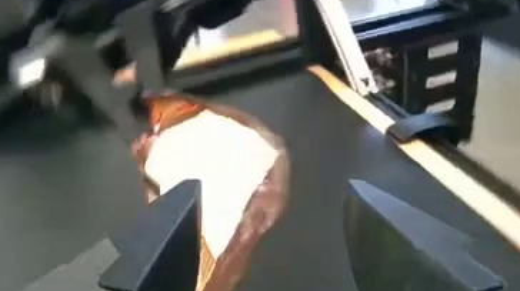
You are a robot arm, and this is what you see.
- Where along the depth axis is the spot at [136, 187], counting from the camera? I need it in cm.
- Somewhere near 41.1 centimeters.
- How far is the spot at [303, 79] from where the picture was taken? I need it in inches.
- Its depth is about 22.1 inches.
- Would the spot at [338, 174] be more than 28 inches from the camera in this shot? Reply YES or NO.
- NO.
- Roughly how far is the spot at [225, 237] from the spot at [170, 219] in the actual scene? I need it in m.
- About 0.096 meters apart.
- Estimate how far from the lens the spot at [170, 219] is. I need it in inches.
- Roughly 3.2 inches from the viewpoint.
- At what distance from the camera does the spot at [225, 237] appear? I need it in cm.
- I'd say 17.5 centimeters.
